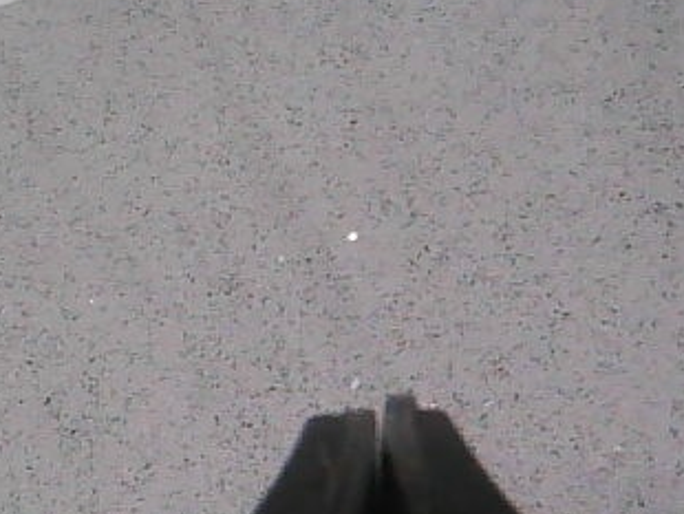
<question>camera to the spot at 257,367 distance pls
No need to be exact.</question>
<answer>about 0.48 m</answer>
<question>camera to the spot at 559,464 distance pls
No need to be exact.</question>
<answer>about 0.41 m</answer>
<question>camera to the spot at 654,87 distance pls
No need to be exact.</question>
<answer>about 0.49 m</answer>
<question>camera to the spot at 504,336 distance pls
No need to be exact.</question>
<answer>about 0.45 m</answer>
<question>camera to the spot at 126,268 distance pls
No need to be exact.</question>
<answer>about 0.53 m</answer>
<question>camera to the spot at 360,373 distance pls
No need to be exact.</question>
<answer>about 0.46 m</answer>
